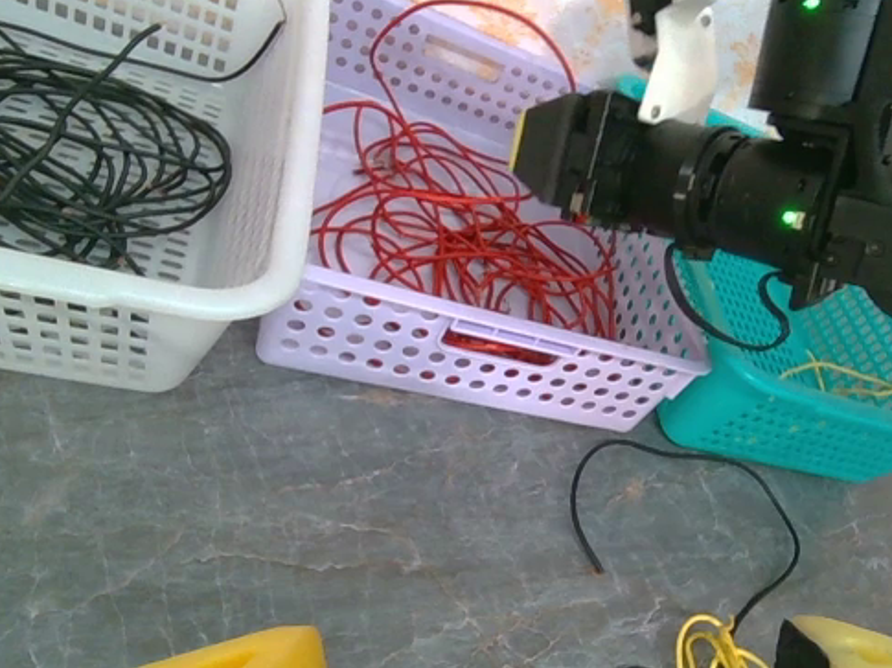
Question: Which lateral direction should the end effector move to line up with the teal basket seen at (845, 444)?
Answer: right

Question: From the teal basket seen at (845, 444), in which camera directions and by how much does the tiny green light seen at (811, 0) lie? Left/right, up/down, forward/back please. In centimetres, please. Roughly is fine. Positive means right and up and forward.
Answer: -10, 19, -21

